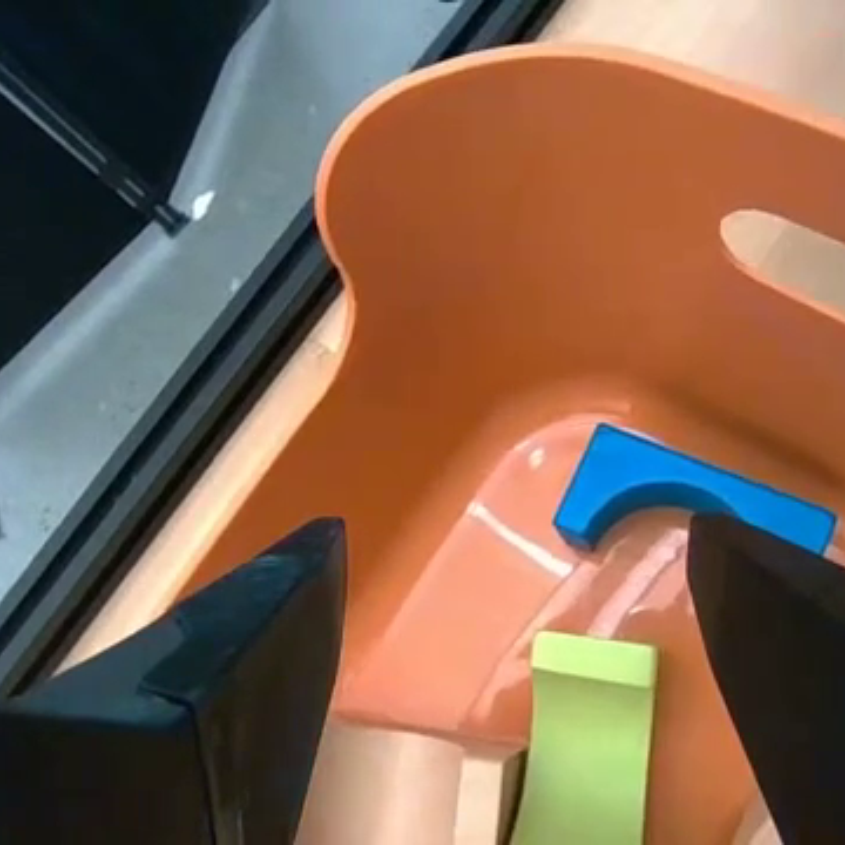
**Question:** Were the photo reflected across its horizontal midline, where would the pale green block at [583, 808] end up, left or right?
**Answer:** right

**Question:** Suppose the planner flips the frame vertically. Which side, left or right, holds the pale green block at [583, 808]?
**Answer:** right

